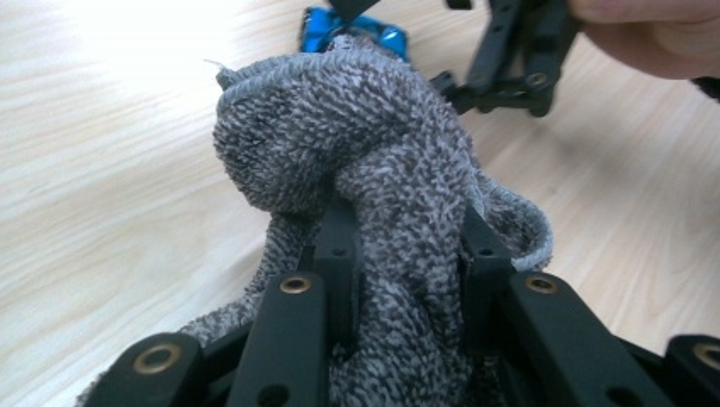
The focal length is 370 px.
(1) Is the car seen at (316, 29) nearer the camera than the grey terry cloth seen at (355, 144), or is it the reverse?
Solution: grey terry cloth
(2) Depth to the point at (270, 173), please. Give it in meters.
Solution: 0.098
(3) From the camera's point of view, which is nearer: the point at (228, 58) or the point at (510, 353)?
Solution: point at (510, 353)
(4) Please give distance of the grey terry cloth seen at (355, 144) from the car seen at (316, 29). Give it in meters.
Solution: 0.154
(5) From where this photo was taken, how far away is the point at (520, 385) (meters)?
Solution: 0.064
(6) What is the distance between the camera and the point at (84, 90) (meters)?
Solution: 0.184
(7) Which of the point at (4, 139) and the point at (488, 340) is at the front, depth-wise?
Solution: point at (488, 340)
